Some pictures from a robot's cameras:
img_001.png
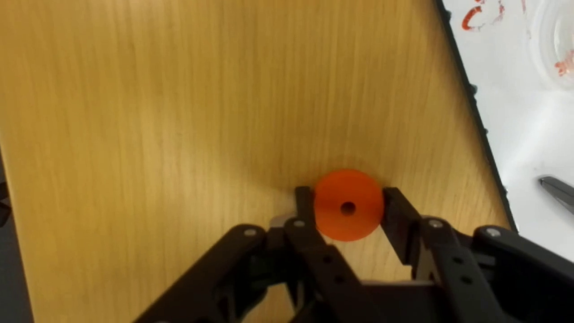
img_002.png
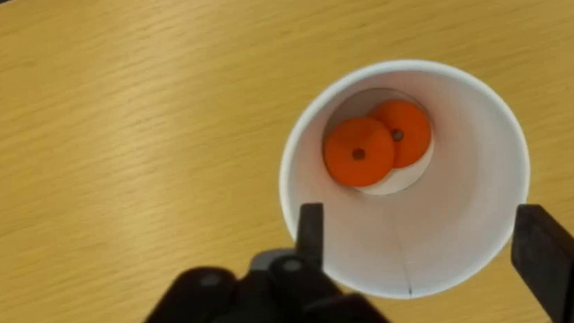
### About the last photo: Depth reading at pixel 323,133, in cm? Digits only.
27.4

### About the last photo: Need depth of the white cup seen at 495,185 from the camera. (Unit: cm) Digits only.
19.6

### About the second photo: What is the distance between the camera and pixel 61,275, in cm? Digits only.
31.8

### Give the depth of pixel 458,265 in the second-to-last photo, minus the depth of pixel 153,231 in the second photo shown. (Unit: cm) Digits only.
-21.2

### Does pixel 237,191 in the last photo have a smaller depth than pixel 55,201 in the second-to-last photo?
No.

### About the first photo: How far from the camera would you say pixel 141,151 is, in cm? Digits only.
15.9

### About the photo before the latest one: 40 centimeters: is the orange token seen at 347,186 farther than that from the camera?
No.

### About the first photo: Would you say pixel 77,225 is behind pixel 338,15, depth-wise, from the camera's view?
Yes.

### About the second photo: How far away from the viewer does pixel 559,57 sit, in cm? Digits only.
26.6

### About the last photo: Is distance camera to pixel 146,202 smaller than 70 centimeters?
Yes.

